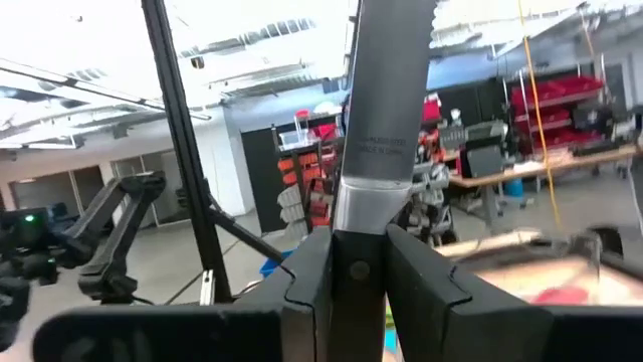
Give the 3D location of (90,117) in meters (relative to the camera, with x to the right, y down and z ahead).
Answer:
(-3.269, -0.897, 4.525)

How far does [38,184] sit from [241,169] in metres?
2.762

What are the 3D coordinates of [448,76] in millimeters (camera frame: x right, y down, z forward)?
(1634, -1346, 4184)

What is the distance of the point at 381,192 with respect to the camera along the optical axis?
9.6 centimetres

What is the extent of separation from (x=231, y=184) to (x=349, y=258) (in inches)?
186.62

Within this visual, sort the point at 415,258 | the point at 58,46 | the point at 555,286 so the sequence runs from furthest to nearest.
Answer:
the point at 58,46 → the point at 555,286 → the point at 415,258

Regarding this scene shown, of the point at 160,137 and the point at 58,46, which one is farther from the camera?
the point at 160,137

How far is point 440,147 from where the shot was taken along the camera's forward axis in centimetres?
219.5

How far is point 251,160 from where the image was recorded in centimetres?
372.0

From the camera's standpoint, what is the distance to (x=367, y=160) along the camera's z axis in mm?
95

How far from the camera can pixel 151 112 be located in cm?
468.4

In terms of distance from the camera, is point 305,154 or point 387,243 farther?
point 305,154

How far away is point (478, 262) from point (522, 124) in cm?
362.5

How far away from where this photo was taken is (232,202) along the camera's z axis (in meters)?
4.646

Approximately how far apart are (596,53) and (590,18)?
1.385ft

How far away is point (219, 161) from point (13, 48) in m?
2.376

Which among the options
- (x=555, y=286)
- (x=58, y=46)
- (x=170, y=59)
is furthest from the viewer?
(x=58, y=46)

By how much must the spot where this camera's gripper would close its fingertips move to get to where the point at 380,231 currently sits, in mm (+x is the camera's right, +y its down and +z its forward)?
(7, -3, -13)

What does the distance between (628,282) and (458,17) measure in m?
3.868

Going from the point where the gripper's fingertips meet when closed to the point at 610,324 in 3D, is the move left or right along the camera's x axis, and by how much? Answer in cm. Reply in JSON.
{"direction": "right", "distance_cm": 2.0}

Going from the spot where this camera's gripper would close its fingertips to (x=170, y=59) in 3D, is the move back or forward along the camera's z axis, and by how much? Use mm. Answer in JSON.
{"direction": "forward", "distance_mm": 507}

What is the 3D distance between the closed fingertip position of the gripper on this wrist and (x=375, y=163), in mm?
28

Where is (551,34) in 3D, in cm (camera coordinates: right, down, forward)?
(278.6, -178.0, 390.6)

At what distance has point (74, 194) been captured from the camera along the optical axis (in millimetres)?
4517

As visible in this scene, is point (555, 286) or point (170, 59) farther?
point (170, 59)

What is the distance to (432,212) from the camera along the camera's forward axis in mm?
2161

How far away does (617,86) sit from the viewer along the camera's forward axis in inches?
150.90
